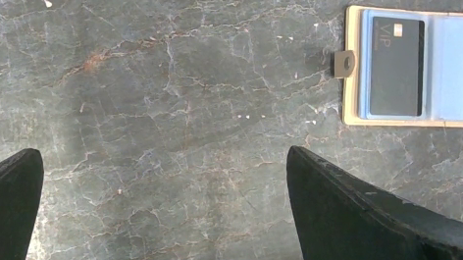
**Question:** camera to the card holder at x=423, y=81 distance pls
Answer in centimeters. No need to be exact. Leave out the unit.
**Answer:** 38

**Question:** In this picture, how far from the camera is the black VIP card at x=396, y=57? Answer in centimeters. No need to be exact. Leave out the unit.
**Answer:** 37

